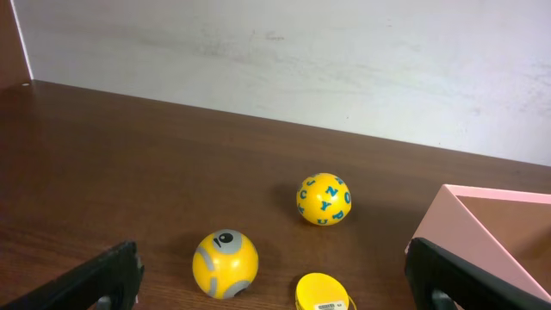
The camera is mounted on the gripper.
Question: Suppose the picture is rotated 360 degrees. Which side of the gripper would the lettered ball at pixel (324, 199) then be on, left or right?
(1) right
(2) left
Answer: (1) right

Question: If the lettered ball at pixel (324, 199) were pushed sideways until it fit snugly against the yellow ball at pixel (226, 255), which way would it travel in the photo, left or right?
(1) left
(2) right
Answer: (1) left

